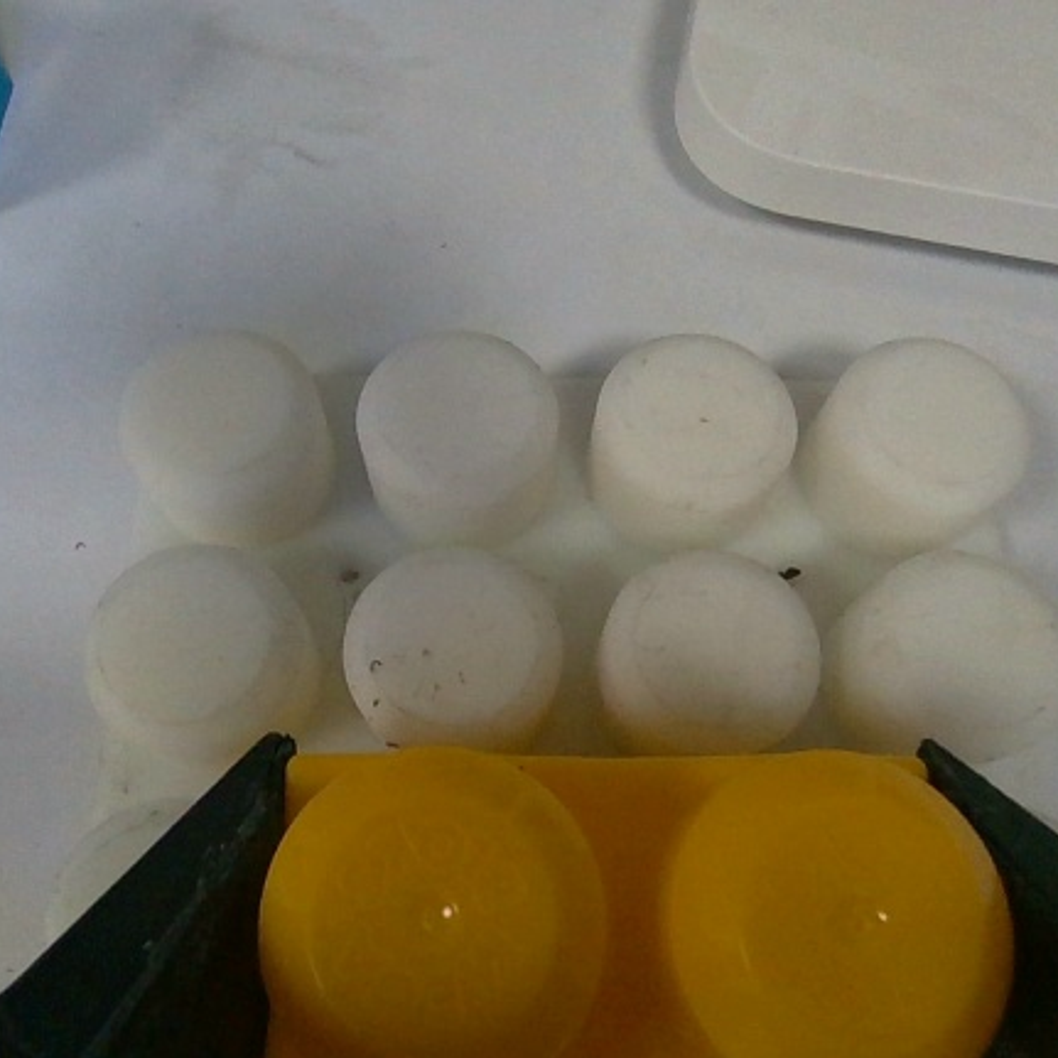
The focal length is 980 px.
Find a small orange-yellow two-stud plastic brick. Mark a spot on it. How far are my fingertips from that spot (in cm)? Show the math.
Where the fingertips would meet: at (599, 781), depth ≈ 10.2 cm
Small orange-yellow two-stud plastic brick: at (494, 931), depth ≈ 6.8 cm
Ahead = object depth − fingertip depth = 6.8 − 10.2 = -3.4 cm
Right of the fingertips ≈ -1.1 cm
Down from the fingertips ≈ 0.4 cm
Straight-line distance = √(ahead² + right² + down²) = √((-3.4)² + (-1.1)² + 0.4²) = 3.6 cm
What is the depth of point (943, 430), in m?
0.116
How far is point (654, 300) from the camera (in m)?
0.147
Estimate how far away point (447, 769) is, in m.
0.075
